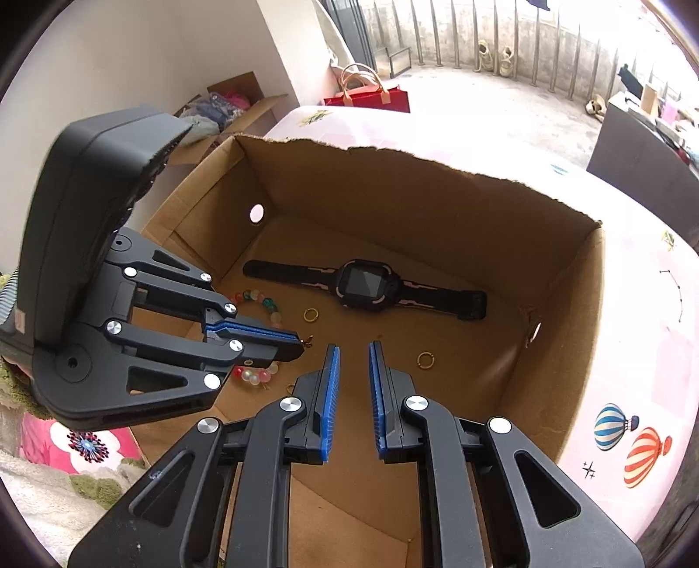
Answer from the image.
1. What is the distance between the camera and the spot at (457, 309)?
About 7.9 in from the camera.
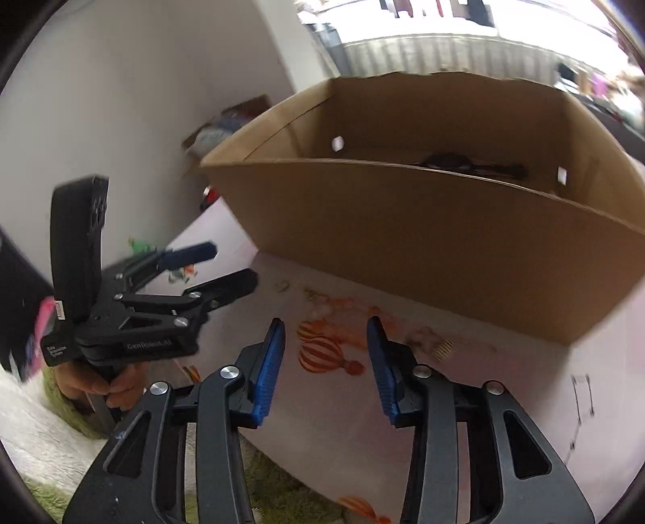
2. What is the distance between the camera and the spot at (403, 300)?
About 6.3 in from the camera.
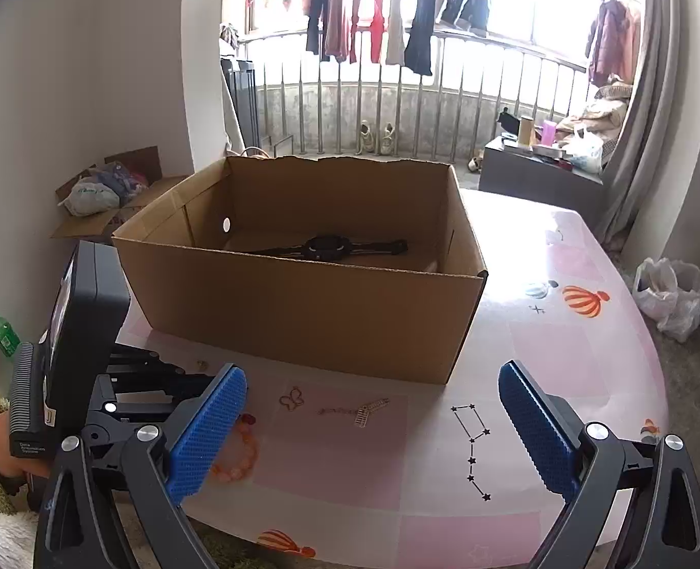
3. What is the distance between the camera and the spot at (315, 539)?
About 5.7 in from the camera.
